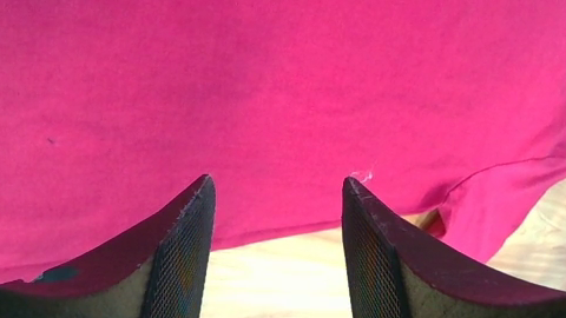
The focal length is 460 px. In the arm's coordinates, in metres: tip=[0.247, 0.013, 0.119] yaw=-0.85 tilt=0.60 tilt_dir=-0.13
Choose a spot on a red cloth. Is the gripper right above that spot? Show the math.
Red cloth: pixel (281, 17)
Where the gripper would land: (179, 75)
Error right in the image ≈ 0.058 m
Error up in the image ≈ 0.024 m
Image right, in the arm's axes = (cos(yaw), sin(yaw)) = (cos(-0.85), sin(-0.85)) = (0.660, -0.751)
Image up, in the arm's axes = (-sin(yaw), cos(yaw)) = (0.751, 0.660)
Move = error right * image right + error up * image up = 0.058 * (0.660, -0.751) + 0.024 * (0.751, 0.660) = (0.056, -0.028) m
Target = tip + move = (0.247, 0.013) + (0.056, -0.028) = (0.303, -0.015) m
Length of the move = sqrt(0.056^2 + (-0.028)^2) = 0.063 m
Lined up (within 0.02 m)? 0.063 >= 0.02, so no
